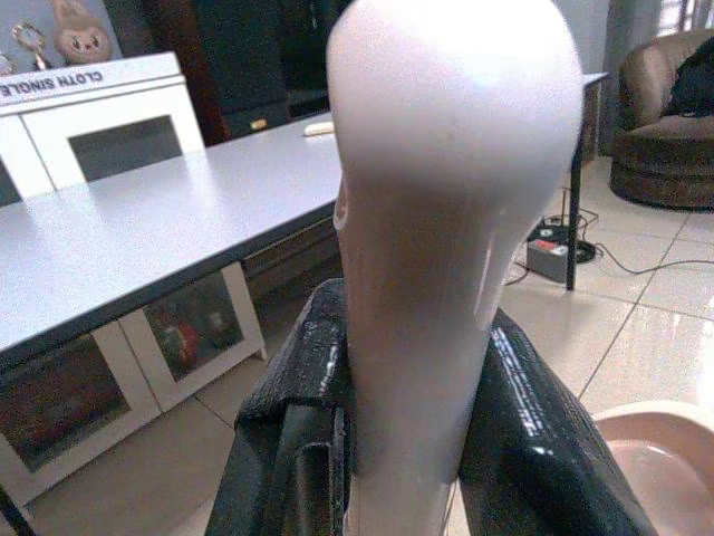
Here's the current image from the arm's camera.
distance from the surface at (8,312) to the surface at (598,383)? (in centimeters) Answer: 109 centimeters
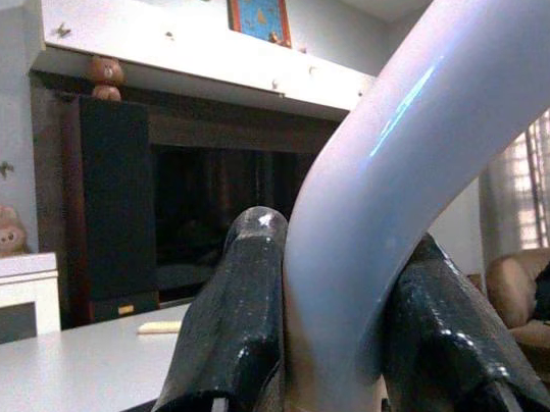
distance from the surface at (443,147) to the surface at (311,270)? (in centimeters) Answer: 3 centimeters
